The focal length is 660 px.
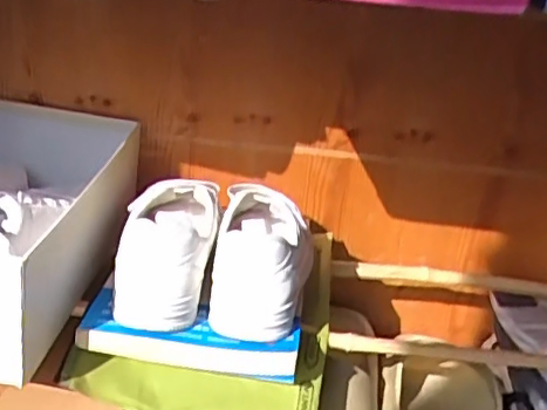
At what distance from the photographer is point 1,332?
425mm

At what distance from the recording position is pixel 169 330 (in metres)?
0.482

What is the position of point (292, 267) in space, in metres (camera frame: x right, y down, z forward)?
(0.014, 0.046, 0.490)

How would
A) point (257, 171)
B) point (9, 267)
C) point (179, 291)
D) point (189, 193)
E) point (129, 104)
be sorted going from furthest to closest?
point (257, 171) → point (129, 104) → point (189, 193) → point (179, 291) → point (9, 267)

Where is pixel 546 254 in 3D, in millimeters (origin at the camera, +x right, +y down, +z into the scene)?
(291, 53, 702)

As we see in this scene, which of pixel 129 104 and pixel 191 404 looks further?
pixel 129 104

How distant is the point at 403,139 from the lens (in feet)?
2.220

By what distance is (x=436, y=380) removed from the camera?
2.265ft

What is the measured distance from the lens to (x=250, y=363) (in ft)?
1.569

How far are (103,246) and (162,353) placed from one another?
17.4 cm

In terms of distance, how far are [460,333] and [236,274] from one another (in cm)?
37.2

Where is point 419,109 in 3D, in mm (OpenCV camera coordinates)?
(145, -95, 655)

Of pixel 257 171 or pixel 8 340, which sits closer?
pixel 8 340

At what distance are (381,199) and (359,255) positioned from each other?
0.076 metres

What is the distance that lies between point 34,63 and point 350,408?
0.396 metres

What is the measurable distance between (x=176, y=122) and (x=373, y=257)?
26.3cm

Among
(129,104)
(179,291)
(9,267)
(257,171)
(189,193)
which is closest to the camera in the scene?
(9,267)

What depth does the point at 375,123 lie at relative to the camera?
2.174 ft

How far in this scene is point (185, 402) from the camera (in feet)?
1.630

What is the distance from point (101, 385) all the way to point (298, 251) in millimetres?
178

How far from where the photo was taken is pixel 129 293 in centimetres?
48.3

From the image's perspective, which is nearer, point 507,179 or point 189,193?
point 189,193

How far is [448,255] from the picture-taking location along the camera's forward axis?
720mm
